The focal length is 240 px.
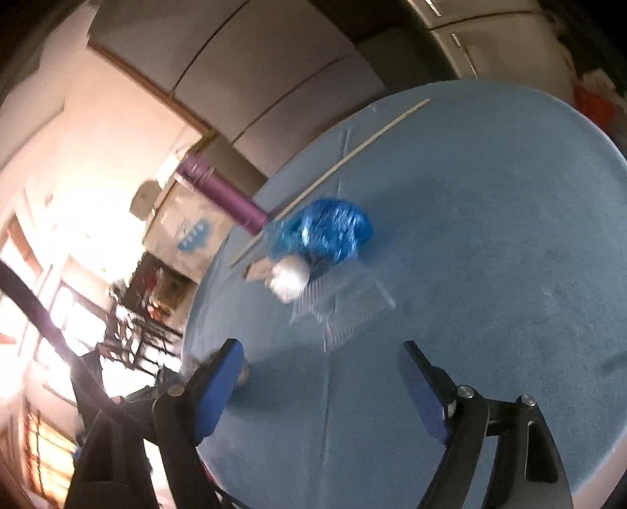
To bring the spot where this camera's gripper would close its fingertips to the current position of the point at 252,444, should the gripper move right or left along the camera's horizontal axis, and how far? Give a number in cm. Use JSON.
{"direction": "left", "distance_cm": 7.0}

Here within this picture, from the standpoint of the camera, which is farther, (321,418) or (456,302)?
(321,418)

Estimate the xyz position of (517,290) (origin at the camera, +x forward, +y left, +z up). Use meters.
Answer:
(0.128, -0.142, -0.010)

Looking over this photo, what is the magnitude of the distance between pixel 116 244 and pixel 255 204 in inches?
142.09

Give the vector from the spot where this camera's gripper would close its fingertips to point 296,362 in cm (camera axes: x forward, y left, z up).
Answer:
(10.4, 2.2, -5.2)

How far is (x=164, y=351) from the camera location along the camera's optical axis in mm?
2089

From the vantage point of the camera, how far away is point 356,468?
13.5 cm

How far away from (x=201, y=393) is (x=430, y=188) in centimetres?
27.1

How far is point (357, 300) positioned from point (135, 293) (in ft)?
8.046

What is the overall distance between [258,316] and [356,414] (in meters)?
0.200

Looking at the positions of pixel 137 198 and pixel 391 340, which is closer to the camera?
pixel 391 340

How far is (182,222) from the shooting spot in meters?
1.224

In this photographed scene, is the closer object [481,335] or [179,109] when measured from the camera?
[481,335]

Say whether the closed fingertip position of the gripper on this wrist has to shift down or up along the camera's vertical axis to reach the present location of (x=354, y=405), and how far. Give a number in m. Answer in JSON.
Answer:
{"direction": "down", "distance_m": 0.066}

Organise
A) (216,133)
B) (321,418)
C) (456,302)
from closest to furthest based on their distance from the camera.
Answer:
1. (456,302)
2. (321,418)
3. (216,133)

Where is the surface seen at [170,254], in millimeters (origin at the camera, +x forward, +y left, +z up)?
(1513, 1059, 154)

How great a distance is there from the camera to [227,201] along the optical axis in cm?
43.7

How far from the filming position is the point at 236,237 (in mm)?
575

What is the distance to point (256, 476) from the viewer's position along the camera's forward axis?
7.01 inches

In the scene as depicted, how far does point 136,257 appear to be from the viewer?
280.7 centimetres

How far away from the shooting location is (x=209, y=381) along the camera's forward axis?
0.255 feet

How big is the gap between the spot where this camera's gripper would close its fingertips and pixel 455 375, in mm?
96

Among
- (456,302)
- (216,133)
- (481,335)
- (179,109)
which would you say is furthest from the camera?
(179,109)

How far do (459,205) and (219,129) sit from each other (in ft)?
2.751

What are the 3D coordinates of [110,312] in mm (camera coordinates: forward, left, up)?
(3117, 3712, -665)

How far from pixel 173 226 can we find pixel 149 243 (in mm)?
376

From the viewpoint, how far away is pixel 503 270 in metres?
0.142
